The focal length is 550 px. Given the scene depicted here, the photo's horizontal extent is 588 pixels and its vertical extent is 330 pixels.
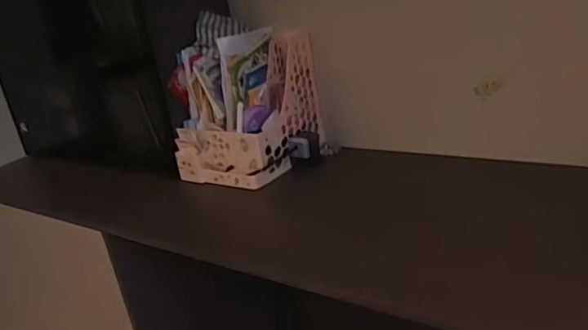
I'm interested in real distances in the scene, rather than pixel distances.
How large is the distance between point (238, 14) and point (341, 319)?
3.457 feet

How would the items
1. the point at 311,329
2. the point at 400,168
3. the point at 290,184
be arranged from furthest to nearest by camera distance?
1. the point at 311,329
2. the point at 400,168
3. the point at 290,184

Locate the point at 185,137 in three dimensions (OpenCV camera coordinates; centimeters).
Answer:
(-25.6, -6.5, 129.6)

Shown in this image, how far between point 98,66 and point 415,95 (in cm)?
83.7

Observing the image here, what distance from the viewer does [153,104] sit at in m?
1.484

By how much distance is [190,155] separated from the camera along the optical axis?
130.0 cm

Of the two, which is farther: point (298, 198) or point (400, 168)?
point (400, 168)

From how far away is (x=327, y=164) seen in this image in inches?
53.66

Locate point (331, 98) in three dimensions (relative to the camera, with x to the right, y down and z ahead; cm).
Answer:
(9.8, -17.2, 141.6)

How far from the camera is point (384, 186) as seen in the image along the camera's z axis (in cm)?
142.5

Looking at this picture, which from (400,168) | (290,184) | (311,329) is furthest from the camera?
(311,329)

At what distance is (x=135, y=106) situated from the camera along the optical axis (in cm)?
149.0

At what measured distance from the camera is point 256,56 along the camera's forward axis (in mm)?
1269

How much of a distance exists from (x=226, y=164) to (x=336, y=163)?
0.277 m

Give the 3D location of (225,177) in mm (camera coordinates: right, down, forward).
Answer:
(-158, 29, 1268)

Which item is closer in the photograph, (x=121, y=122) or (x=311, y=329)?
(x=121, y=122)

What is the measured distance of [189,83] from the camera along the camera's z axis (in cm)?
130.0

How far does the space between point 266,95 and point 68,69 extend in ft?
2.040

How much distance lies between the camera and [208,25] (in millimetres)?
1373

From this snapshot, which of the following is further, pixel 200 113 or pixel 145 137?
pixel 145 137

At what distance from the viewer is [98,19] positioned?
56.64 inches

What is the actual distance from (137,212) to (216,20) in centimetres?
51.8

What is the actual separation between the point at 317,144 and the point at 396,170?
0.789 ft
